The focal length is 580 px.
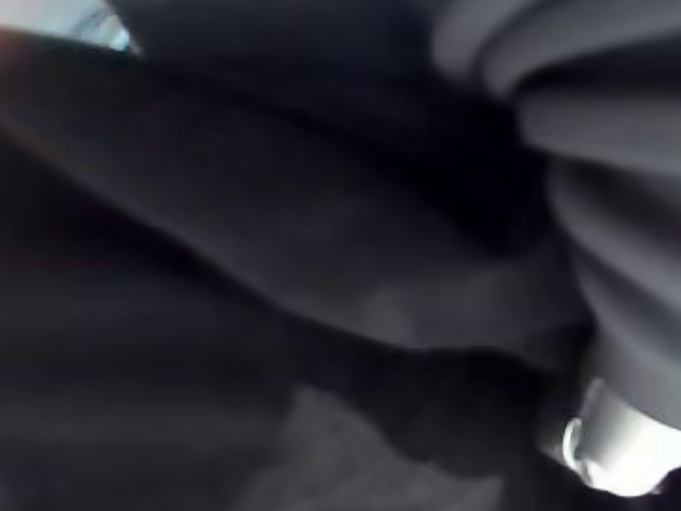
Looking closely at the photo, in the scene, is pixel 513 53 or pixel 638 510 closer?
pixel 513 53

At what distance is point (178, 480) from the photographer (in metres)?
0.091

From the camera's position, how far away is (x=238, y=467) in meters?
0.093

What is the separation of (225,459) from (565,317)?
0.057 metres

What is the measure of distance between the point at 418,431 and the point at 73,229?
6.1cm

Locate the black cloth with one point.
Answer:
(204, 429)

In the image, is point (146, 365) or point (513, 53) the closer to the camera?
point (513, 53)

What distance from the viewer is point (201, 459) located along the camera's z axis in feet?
0.302

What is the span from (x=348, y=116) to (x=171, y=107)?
26mm

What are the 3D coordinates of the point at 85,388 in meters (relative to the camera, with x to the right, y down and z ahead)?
(-0.036, 0.020, 0.090)

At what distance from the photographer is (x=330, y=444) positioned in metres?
0.096

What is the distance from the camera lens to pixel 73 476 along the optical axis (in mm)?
89

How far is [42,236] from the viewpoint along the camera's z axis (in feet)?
0.312

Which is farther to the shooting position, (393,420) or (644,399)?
(393,420)

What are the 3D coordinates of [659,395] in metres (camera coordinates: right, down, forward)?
(0.040, 0.017, 0.066)

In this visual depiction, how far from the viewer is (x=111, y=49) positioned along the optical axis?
0.327 feet

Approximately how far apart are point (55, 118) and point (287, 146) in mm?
31

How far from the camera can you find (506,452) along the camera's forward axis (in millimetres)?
99
